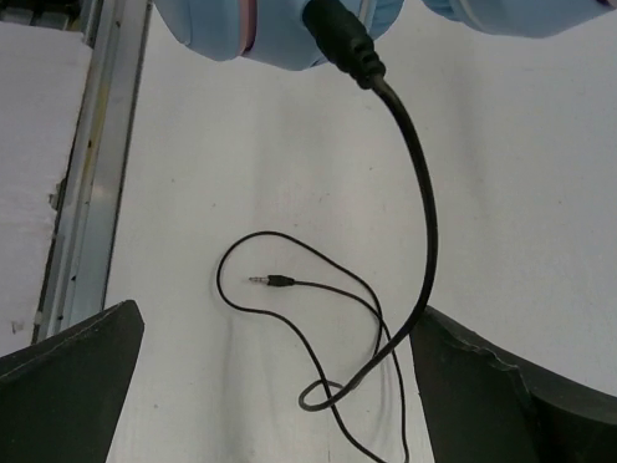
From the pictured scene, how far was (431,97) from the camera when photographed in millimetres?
477

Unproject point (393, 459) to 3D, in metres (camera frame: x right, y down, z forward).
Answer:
(0.058, 0.154, 0.320)

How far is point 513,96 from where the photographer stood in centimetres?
50.1

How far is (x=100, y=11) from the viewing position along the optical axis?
0.449m

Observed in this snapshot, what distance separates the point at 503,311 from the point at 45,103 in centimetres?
40.2

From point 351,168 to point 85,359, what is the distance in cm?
33.6

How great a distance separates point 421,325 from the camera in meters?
0.141

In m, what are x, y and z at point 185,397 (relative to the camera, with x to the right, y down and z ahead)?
(-0.081, 0.109, 0.311)

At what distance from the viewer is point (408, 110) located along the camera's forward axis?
46.4cm

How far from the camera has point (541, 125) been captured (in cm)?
49.1

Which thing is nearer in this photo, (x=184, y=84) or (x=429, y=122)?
(x=184, y=84)

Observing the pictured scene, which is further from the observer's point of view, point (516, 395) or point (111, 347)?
point (111, 347)

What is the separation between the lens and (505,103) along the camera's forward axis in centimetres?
49.5

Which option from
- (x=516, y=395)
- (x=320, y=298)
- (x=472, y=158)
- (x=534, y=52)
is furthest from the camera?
(x=534, y=52)

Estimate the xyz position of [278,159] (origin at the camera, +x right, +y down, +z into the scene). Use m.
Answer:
(-0.026, -0.059, 0.410)

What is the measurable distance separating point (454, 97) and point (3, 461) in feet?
1.578

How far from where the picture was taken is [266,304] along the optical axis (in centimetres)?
35.2

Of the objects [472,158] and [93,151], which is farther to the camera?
[472,158]

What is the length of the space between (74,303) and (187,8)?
0.907 ft

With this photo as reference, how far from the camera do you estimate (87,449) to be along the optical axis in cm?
10.8

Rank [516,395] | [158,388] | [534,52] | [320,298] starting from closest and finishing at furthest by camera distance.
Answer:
[516,395] < [158,388] < [320,298] < [534,52]

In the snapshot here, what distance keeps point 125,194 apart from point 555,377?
0.336 meters

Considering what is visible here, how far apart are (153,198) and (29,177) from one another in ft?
0.299
